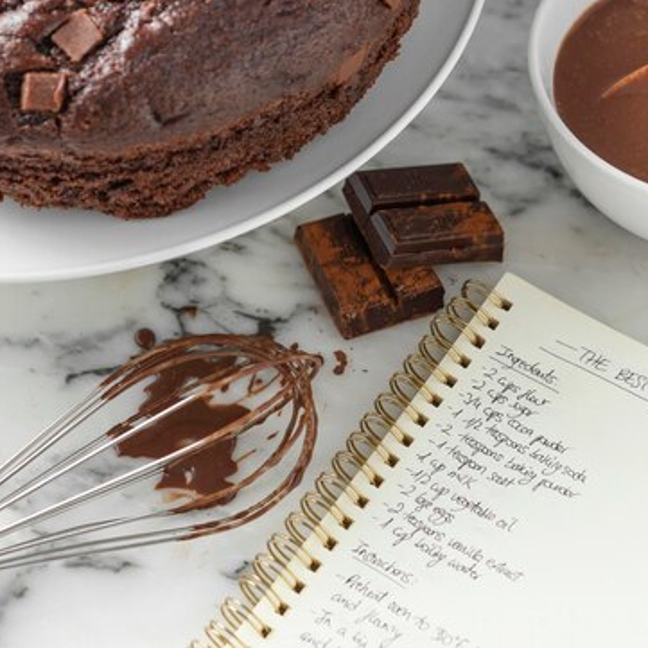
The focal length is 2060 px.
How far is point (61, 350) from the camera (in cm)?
66.4
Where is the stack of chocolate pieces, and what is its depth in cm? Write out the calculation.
Pixel: (397, 245)
Opposite edges: (322, 291), (478, 192)
Size in pixels = √((478 - 322)² + (291 - 192)²) = 185 px
True size ≈ 5.9 cm
Distance from the camera = focal length · true size / size in pixels = 2060 · 5.9 / 185 = 65.7 cm
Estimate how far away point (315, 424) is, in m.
0.640
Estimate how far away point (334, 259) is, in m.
0.664
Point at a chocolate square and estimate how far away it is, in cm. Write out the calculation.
Pixel: (424, 216)
Opposite edges: (345, 196), (503, 236)
Size in pixels = √((503 - 345)² + (236 - 196)²) = 163 px
True size ≈ 5.2 cm
Distance from the camera = focal length · true size / size in pixels = 2060 · 5.2 / 163 = 65.7 cm
